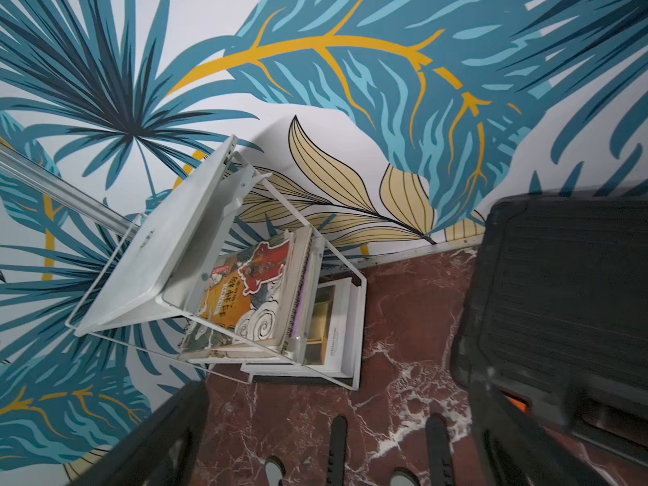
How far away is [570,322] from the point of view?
0.299 metres

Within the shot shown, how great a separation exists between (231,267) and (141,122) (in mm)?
276

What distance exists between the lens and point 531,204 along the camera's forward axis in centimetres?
39.0

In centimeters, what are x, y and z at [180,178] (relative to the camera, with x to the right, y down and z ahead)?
(-28.8, -12.2, 56.3)

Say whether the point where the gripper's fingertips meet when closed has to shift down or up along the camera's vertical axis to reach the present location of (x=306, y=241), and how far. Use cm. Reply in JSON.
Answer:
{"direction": "up", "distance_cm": 5.2}

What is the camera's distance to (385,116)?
38.1 cm

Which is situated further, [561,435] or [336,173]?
[336,173]

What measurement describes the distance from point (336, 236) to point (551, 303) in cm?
39.5

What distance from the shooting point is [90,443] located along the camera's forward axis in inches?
24.03

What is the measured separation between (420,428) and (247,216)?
1.621ft

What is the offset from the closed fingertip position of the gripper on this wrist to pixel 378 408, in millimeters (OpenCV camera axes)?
(87, 207, 358)

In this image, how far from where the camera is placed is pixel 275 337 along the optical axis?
37.6 centimetres

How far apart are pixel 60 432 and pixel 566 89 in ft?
3.318

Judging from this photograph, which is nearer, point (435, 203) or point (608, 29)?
point (608, 29)

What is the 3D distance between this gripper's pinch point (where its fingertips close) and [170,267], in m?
0.227

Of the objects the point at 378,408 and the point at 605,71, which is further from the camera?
the point at 378,408

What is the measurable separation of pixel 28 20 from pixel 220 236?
1.261 feet

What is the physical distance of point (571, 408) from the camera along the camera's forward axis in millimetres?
271

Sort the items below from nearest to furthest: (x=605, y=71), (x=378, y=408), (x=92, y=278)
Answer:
(x=605, y=71)
(x=378, y=408)
(x=92, y=278)

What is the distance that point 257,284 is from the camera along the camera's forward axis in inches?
18.20

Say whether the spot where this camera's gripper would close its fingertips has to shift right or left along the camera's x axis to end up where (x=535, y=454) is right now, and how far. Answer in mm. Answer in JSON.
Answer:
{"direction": "right", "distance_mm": 45}

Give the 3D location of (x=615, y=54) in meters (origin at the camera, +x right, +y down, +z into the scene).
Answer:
(0.313, -0.188, 0.275)

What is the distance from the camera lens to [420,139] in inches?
15.60

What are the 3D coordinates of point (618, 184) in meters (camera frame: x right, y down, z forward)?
(0.437, -0.081, 0.384)

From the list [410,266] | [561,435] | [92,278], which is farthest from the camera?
[92,278]

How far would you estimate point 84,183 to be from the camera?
2.075 ft

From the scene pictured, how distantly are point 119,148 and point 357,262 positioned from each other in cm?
53.1
